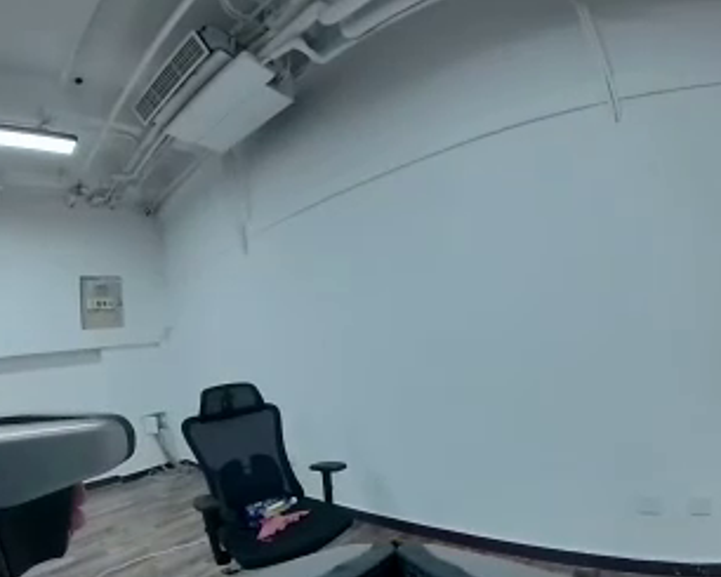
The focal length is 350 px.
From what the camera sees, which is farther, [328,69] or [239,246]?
[239,246]

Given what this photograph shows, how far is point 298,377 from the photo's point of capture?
2448 millimetres

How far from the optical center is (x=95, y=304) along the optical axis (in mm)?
3421

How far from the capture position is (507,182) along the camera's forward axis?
5.357ft

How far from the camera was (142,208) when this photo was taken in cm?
398.3

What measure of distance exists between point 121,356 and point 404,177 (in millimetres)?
3480

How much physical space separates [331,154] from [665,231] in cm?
195.9

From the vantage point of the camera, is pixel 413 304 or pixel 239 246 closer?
pixel 413 304

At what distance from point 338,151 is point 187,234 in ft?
6.96

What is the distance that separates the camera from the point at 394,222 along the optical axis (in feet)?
6.64

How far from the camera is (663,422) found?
1.08 metres

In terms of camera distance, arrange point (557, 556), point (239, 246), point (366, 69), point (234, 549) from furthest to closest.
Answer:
point (239, 246)
point (366, 69)
point (557, 556)
point (234, 549)

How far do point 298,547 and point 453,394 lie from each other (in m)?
1.04

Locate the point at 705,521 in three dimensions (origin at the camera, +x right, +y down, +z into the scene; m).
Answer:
(1.452, 0.893, 0.870)

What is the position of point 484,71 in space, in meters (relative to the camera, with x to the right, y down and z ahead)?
(0.617, -1.174, 1.765)

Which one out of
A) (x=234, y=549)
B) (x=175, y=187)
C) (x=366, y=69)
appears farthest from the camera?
(x=175, y=187)

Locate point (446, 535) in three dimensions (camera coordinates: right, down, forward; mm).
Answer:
(466, 1357, 1619)

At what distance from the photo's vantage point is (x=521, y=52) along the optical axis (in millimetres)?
1637

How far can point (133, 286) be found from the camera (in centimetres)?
376.5

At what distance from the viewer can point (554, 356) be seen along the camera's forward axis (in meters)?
1.41

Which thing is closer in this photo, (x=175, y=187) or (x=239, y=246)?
(x=239, y=246)

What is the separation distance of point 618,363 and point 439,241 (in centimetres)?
103.6

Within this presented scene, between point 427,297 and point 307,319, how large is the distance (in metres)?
0.92
